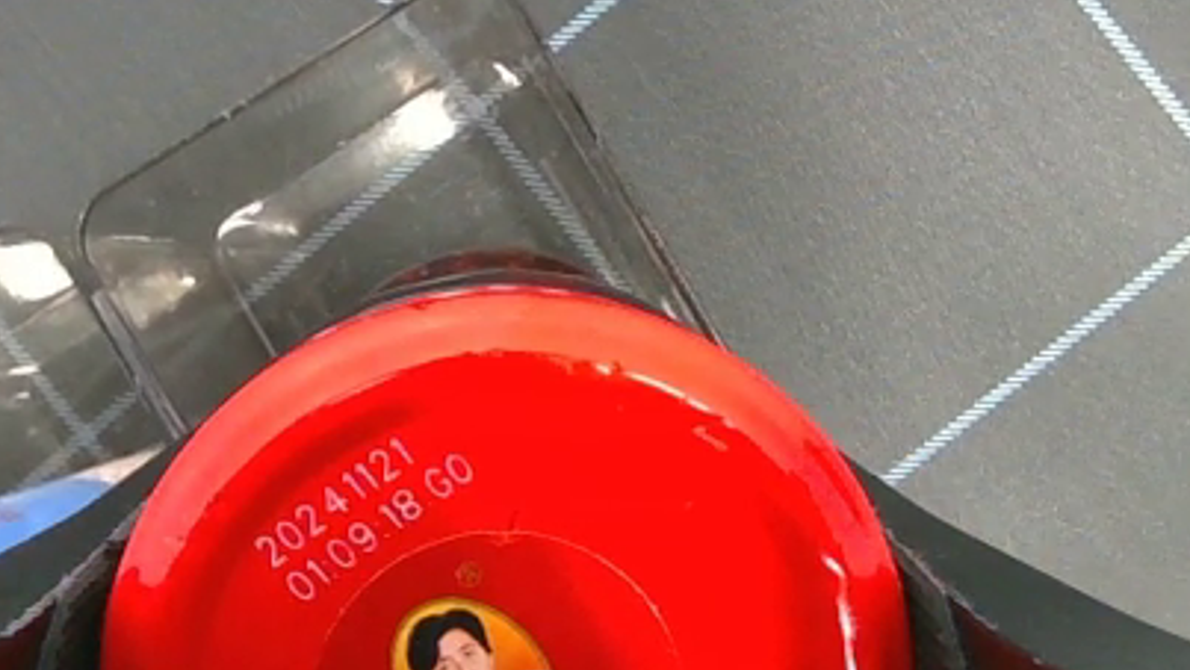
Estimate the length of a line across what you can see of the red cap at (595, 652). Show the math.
Physical size ≈ 6.3 cm
Endpoints: (104, 652), (908, 652)
Size in pixels = 908 - 104 = 804 px
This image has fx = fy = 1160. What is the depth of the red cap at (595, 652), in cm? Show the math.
Depth = focal length · physical size / size in pixels = 1160 · 6.3 / 804 = 9.1 cm
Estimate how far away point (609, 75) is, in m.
0.227
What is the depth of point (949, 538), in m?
0.107
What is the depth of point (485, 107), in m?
0.228
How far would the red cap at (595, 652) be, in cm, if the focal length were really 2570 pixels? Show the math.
Depth = focal length · physical size / size in pixels = 2570 · 6.3 / 804 = 20.1 cm
